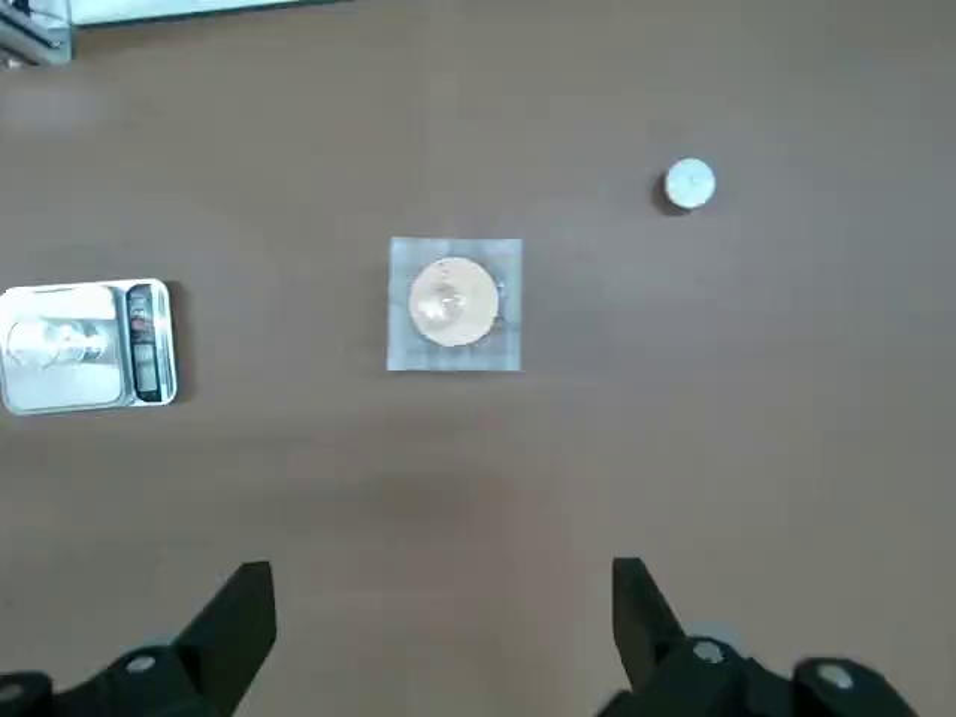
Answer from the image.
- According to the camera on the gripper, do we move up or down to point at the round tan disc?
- Up
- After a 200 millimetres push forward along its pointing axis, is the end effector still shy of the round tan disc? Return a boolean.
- True
